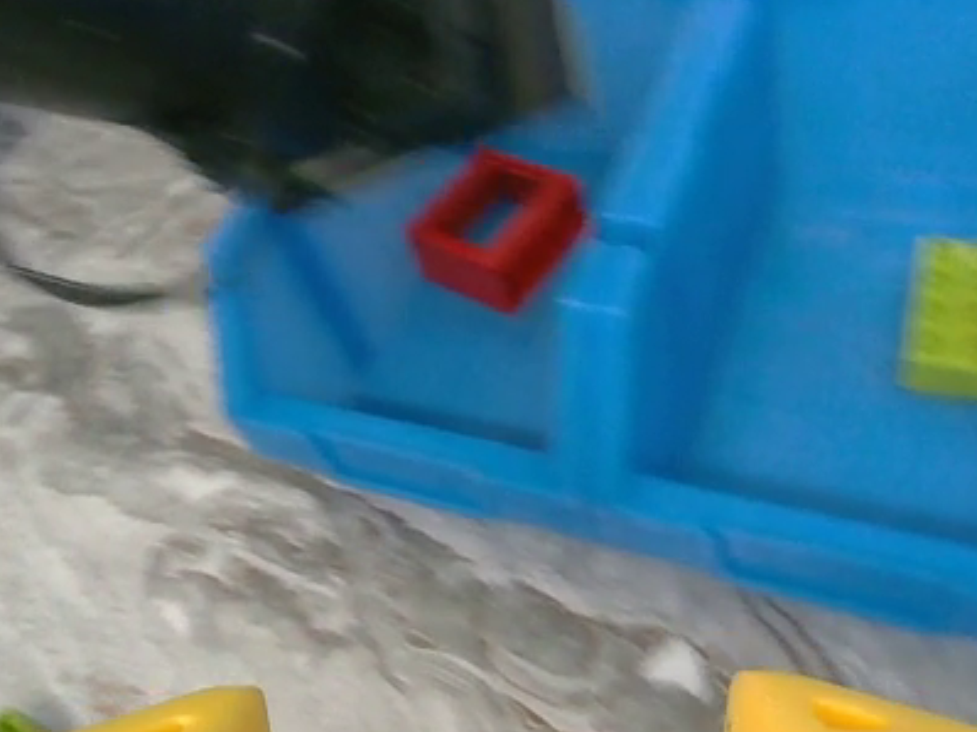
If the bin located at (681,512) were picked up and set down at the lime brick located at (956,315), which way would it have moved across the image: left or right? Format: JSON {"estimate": "right"}
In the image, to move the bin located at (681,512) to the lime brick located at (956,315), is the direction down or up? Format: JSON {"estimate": "up"}
